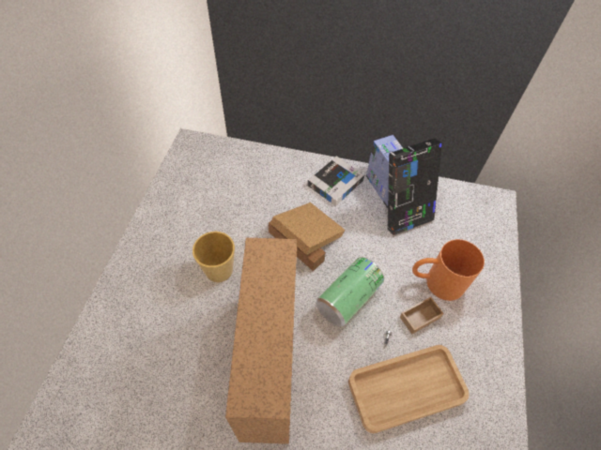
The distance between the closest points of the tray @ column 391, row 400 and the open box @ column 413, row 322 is 3 centimeters.
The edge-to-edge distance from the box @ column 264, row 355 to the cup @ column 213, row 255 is 4 centimeters.
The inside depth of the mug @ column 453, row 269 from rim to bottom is 9 centimeters.
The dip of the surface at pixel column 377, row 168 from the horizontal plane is 90 degrees.
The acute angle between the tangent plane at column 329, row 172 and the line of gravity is 90 degrees.
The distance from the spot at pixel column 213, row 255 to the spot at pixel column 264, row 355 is 33 centimeters.
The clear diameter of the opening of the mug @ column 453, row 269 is 7 centimeters.
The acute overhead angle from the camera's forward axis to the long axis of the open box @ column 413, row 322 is 59 degrees.
